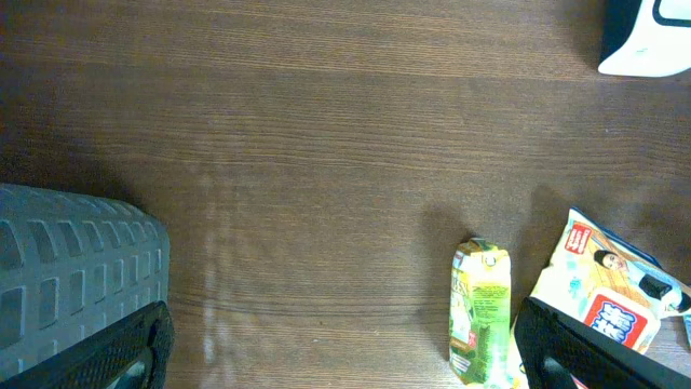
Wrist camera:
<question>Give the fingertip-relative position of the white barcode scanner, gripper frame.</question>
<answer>Shift 289 mm right, 60 mm up and 298 mm forward.</answer>
